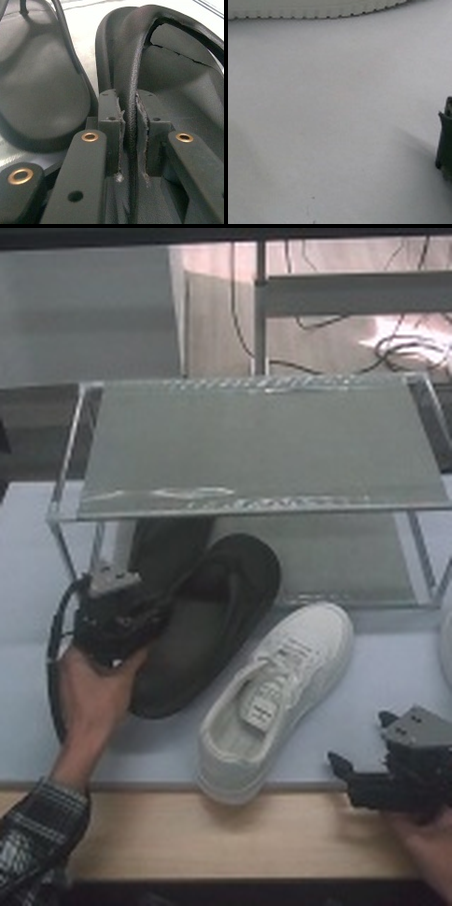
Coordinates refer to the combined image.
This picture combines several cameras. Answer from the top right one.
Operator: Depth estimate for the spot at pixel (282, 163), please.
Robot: 4.1 inches.
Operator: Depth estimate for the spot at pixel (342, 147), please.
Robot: 4.3 inches.
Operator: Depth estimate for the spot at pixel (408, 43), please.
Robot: 5.6 inches.
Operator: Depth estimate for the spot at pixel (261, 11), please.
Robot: 5.2 inches.
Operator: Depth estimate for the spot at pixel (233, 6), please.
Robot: 5.0 inches.
